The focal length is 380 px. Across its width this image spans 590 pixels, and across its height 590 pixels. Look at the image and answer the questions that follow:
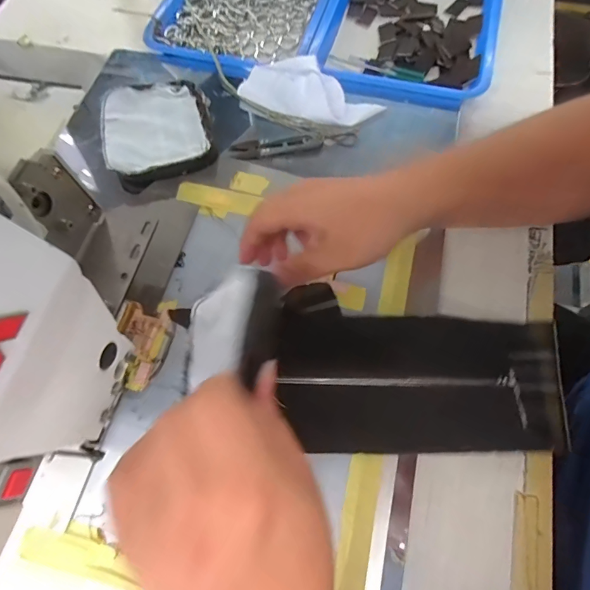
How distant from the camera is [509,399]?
33.0cm

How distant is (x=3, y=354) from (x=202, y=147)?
12.72 inches

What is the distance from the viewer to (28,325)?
0.525ft

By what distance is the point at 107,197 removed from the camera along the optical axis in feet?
1.442

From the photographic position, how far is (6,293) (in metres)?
0.151

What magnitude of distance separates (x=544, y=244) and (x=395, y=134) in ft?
0.653

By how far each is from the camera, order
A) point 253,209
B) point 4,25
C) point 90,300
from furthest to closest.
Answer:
point 4,25 > point 253,209 > point 90,300

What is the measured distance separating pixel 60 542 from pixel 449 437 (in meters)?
0.316

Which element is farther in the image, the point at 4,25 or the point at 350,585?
the point at 4,25

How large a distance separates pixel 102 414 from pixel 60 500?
0.125 m

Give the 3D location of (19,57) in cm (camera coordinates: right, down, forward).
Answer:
(-38.4, -33.1, 53.2)

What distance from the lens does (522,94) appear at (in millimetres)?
475

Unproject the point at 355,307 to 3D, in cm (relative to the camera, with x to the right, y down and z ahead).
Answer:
(5.7, 1.2, 35.7)

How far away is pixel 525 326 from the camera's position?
0.364 m

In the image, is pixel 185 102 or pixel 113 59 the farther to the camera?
pixel 113 59

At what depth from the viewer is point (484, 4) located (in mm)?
538

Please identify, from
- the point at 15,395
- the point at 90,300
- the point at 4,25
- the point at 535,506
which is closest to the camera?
the point at 15,395

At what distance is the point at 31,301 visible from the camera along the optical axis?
0.160 m

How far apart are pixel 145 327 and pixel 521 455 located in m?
0.336

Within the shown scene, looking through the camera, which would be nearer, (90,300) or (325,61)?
(90,300)

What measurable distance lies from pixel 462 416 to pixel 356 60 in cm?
45.8

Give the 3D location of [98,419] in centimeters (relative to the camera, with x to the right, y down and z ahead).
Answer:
(-12.3, 7.8, 23.9)

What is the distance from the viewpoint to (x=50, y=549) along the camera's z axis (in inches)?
11.41
